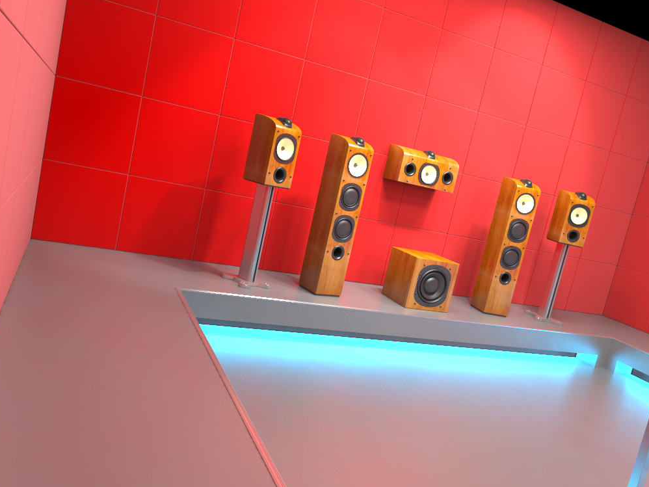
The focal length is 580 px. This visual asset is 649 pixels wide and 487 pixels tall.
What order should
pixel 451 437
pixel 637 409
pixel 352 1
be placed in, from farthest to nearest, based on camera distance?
pixel 352 1 > pixel 637 409 > pixel 451 437

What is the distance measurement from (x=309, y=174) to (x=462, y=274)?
1.64 m

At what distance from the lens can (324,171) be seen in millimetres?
3804

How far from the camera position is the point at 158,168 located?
12.3 feet

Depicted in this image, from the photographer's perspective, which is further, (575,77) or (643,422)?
(575,77)

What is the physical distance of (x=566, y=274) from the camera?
530cm

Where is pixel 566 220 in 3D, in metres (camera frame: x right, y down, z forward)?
(1.88, -0.18, 4.47)

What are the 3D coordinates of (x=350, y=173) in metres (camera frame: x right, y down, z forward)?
(0.17, -0.45, 3.66)

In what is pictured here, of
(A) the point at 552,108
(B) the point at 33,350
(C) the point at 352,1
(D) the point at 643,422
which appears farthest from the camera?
(A) the point at 552,108

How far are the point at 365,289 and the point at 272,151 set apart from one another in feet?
4.55

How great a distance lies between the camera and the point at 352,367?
3294 mm

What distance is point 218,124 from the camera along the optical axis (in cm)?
383

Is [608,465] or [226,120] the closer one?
[608,465]

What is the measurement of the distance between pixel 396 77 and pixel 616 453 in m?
2.81

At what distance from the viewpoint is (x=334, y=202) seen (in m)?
3.67

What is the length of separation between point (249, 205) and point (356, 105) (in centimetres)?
106

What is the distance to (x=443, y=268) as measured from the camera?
13.2 ft

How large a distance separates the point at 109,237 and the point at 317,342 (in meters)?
1.50

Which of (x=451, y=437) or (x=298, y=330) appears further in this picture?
(x=298, y=330)

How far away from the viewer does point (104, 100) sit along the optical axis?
3.54 metres

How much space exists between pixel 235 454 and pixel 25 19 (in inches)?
53.1

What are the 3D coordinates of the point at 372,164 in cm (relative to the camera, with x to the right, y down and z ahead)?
(36, -59, 432)

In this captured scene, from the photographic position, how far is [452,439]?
103 inches
